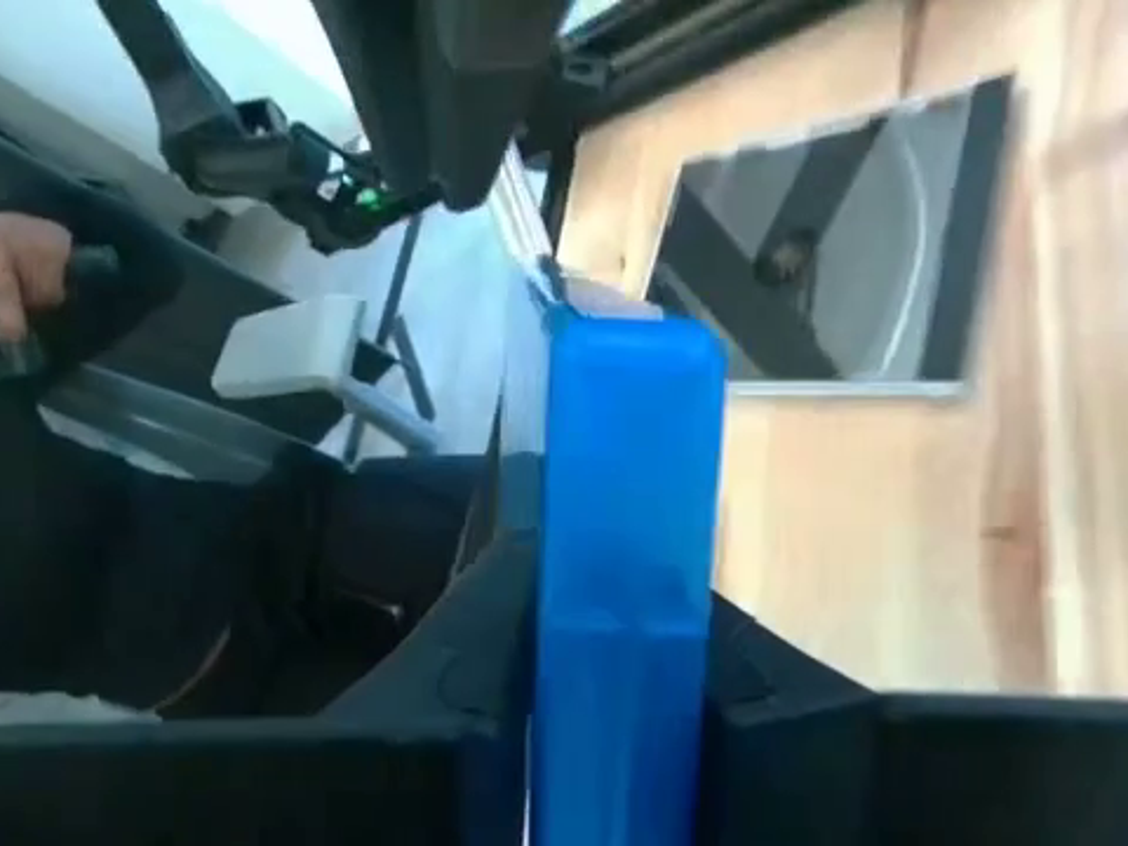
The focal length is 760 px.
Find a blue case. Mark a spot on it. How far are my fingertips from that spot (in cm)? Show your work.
Where the fingertips would meet: at (562, 555), depth ≈ 10.9 cm
Blue case: at (633, 367), depth ≈ 6.0 cm
Forward = object depth - fingertip depth = 6.0 - 10.9 = -4.9 cm
Right of the fingertips ≈ 0.1 cm
Down from the fingertips ≈ -2.3 cm
Straight-line distance = sqrt(forward^2 + right^2 + down^2) = sqrt((-4.9)^2 + 0.1^2 + (-2.3)^2) = 5.4 cm
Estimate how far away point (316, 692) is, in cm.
75.0
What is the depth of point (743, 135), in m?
0.37
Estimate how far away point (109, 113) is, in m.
3.16
